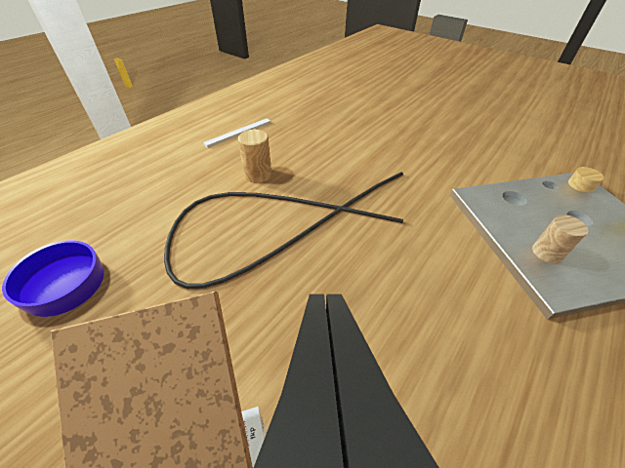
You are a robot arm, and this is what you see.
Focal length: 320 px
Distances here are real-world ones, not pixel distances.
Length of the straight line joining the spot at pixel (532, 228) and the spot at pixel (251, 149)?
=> ~29.5 centimetres
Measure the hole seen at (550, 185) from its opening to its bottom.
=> ~0.7 centimetres
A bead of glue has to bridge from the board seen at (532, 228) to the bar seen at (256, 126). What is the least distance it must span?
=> ~27.1 centimetres
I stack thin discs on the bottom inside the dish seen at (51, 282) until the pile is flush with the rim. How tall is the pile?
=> ~1.5 centimetres
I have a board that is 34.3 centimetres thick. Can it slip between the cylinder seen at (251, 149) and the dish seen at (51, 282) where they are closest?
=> no
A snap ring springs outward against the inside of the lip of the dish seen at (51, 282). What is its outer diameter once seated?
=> ~6.1 centimetres
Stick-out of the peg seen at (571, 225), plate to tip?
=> ~3.6 centimetres
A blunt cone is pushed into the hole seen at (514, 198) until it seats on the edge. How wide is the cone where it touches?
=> ~2.4 centimetres
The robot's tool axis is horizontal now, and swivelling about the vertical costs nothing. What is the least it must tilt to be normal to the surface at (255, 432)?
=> ~90 degrees
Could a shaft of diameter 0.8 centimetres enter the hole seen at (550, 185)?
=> yes
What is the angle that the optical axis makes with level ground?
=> ~47 degrees
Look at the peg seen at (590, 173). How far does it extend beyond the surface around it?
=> ~1.6 centimetres
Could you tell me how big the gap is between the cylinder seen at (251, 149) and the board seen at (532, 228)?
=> ~20.8 centimetres
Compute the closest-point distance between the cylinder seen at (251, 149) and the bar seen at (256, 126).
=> ~7.6 centimetres
